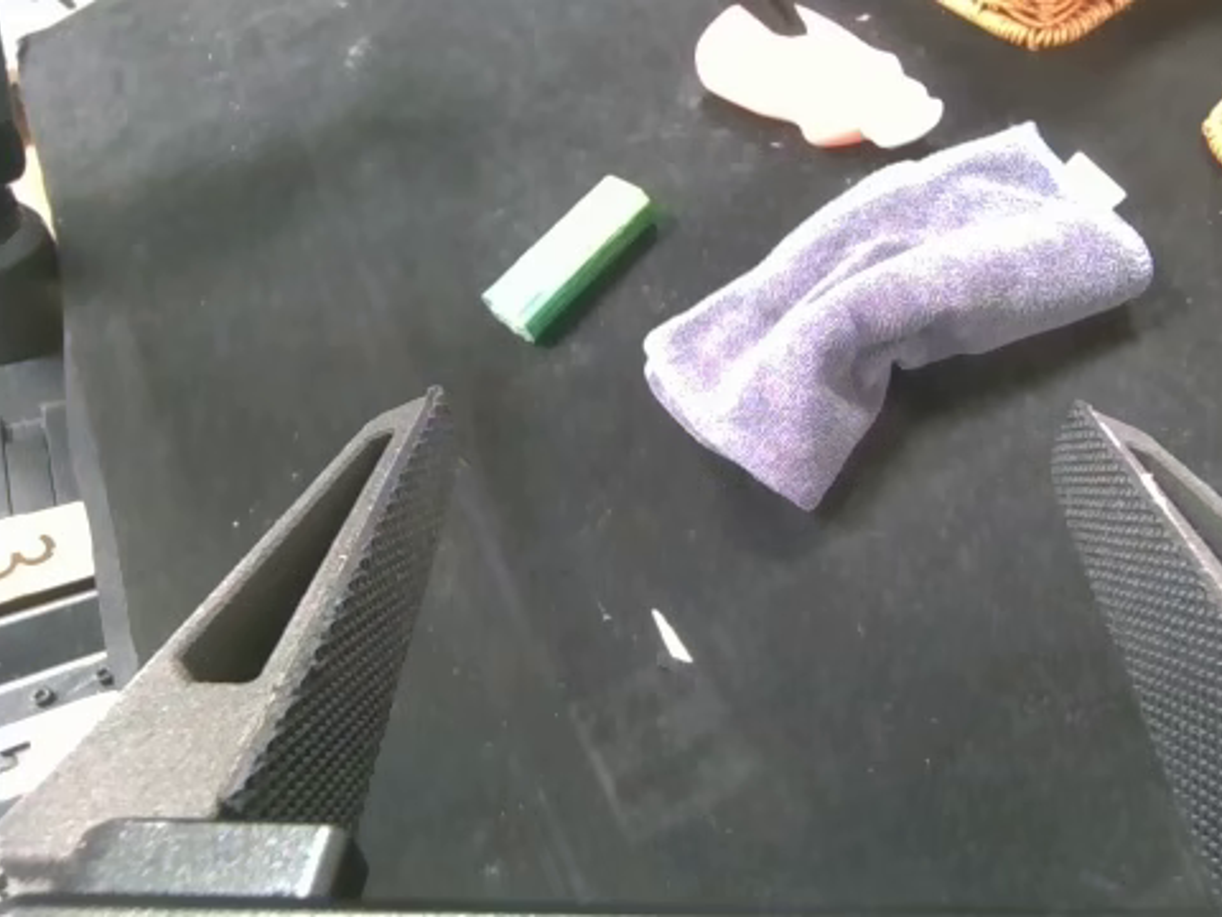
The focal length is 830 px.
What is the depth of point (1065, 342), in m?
0.297
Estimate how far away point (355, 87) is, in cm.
48.3
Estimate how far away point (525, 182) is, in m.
0.408
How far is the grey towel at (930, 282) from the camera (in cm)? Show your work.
Physical span ≈ 15.9 cm
Edge pixels: (695, 436), (1070, 191)
Apparent span = √((1070 - 695)² + (436 - 191)²) = 448 px
Depth = focal length × physical span / apparent span = 830 × 15.9 / 448 = 29.5 cm
